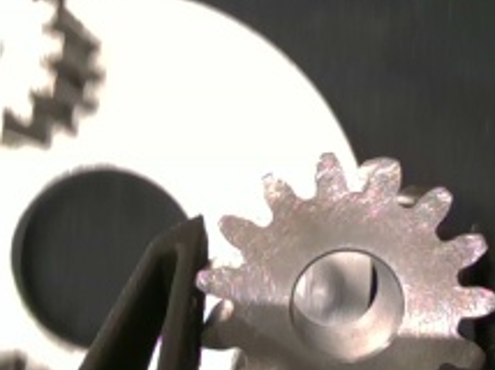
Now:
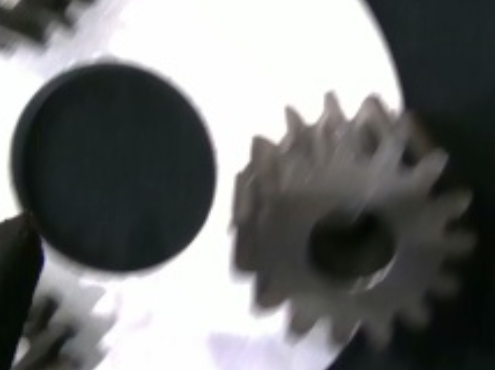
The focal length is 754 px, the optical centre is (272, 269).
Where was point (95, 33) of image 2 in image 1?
[95, 140]
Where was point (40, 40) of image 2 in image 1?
[45, 143]
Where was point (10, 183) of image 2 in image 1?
[11, 268]
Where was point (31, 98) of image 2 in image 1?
[35, 195]
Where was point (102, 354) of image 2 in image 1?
out of view
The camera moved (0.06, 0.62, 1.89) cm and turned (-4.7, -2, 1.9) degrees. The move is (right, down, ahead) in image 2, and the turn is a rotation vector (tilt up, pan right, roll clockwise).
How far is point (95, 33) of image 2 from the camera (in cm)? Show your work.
Same point in image 1: (95, 140)
Lens distortion: small
Corrected for the turn = (95, 140) rotated by (4.7, 2, -1.9) degrees = (115, 82)
Disparity in y = 82 - 33 = 49 px
Pixels from centre = 82 - 269 = -187 px
Depth = (focal length · move down - pixels from centre · move ahead) / disparity = (754 · 0.62 - (-187) · 1.89) / 49 = (467.48 - (-353.43)) / 49 = 820.91 / 49 = 16.8 cm
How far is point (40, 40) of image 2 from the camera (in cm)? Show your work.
Same point in image 1: (45, 143)
Lens distortion: small
Corrected for the turn = (45, 143) rotated by (4.7, 2, -1.9) degrees = (65, 87)
Disparity in y = 87 - 40 = 47 px
Pixels from centre = 87 - 269 = -182 px
Depth = (focal length · move down - pixels from centre · move ahead) / disparity = (754 · 0.62 - (-182) · 1.89) / 47 = (467.48 - (-343.98)) / 47 = 811.46 / 47 = 17.3 cm
